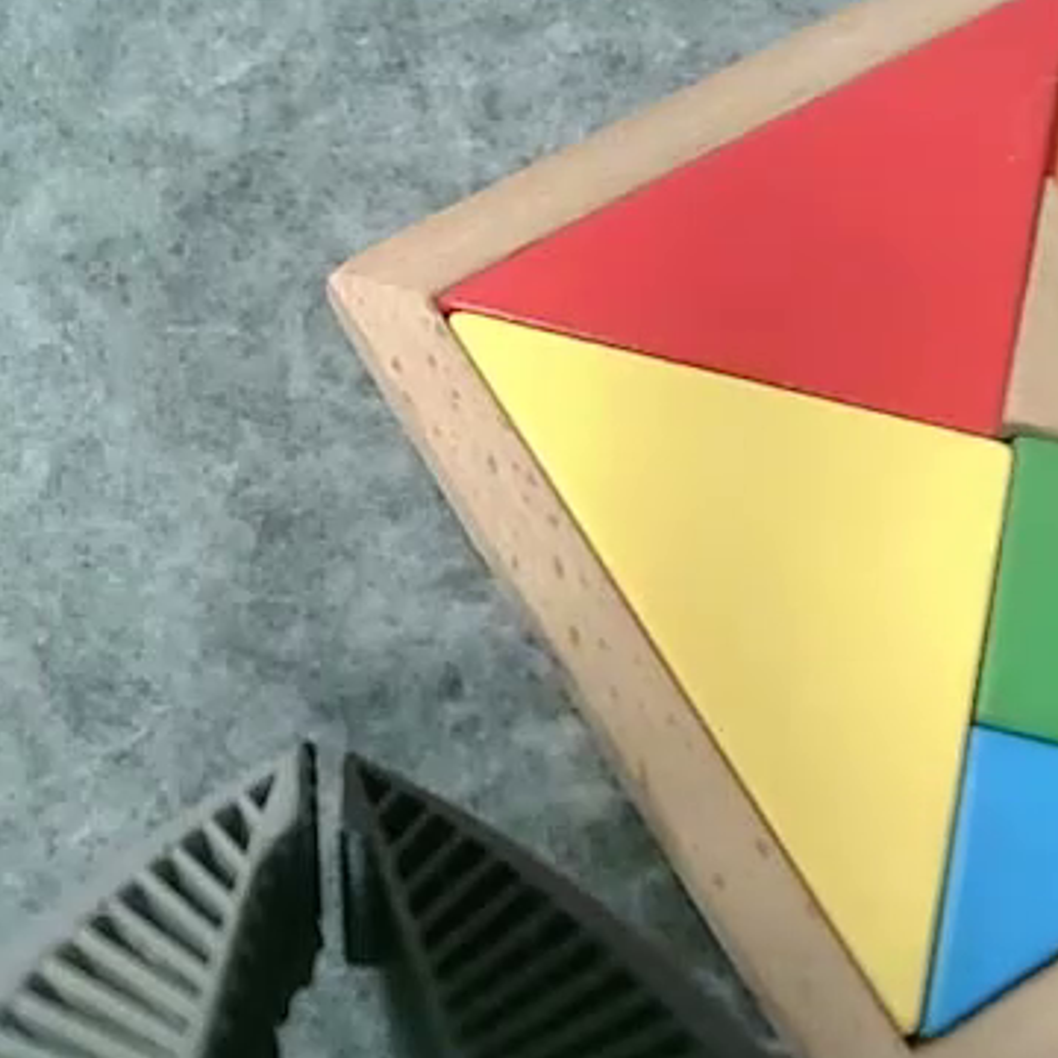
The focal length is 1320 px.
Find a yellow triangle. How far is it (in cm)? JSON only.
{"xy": [797, 542], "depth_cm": 15.3}
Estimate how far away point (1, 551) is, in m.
0.163
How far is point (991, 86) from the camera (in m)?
0.170
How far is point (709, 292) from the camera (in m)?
0.162
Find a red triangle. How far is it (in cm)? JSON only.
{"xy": [836, 254], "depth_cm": 16.4}
